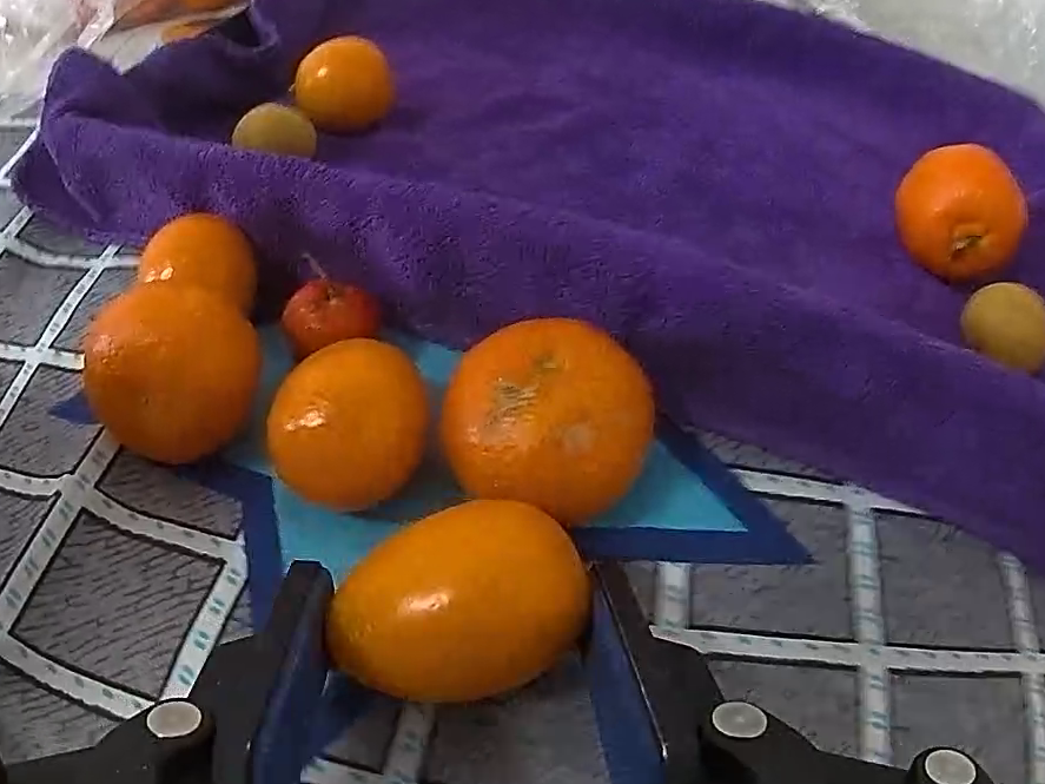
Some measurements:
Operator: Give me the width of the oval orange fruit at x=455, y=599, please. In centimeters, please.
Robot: Probably around 4.0 centimeters.
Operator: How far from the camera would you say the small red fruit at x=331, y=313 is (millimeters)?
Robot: Roughly 158 millimeters from the viewpoint.
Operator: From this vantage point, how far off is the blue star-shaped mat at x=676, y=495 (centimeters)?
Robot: Approximately 14.7 centimeters.
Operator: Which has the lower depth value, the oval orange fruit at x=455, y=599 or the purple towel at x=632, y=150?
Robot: That would be the oval orange fruit.
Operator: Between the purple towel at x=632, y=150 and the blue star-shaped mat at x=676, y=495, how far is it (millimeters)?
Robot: approx 130 millimeters
